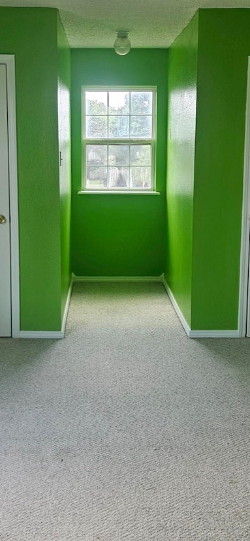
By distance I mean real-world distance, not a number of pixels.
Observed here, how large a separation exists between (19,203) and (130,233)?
2.07 m

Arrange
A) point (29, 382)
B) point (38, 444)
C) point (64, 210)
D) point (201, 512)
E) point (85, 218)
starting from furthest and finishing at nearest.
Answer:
1. point (85, 218)
2. point (64, 210)
3. point (29, 382)
4. point (38, 444)
5. point (201, 512)

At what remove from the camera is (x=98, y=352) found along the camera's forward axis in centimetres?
392

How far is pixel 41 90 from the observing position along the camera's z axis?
3787 millimetres

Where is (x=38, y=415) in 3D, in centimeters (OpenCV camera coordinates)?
(-47, 79, 299)

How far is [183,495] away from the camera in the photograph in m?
2.32

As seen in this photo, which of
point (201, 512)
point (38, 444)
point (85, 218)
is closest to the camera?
point (201, 512)

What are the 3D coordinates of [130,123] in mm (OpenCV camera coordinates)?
(63, -1579, 5651)

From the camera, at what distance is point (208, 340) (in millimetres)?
4130

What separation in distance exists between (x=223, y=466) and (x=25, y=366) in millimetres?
1598

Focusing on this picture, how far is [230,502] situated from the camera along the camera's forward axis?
2.28 metres

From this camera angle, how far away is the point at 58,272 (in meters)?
4.04

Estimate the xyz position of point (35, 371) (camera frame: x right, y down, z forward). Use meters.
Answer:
(-0.59, 0.66, 3.56)

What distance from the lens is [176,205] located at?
16.1 feet

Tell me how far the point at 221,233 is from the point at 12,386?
1869 millimetres

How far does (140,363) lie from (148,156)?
276 centimetres

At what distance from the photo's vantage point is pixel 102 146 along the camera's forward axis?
571 centimetres

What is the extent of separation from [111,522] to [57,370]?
150cm

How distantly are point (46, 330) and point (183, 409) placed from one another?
1.46 meters

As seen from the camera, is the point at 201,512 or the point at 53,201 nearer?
the point at 201,512

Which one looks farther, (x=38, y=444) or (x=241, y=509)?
(x=38, y=444)

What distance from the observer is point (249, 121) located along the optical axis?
12.7 feet

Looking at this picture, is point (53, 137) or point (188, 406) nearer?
point (188, 406)
